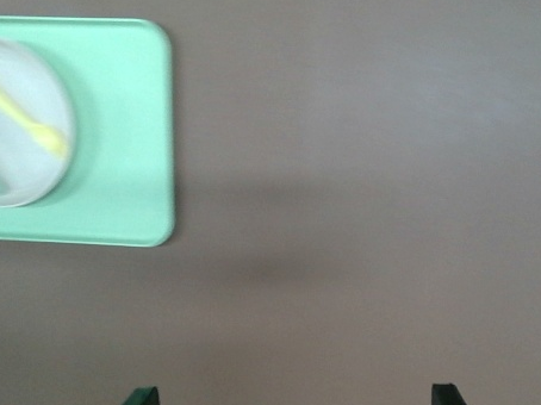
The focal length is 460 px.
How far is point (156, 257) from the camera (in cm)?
57.8
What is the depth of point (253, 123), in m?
0.538
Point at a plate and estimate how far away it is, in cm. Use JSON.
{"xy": [29, 169], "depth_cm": 56.3}
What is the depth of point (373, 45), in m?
0.511
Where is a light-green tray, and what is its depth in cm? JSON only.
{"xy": [113, 198], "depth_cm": 56.4}
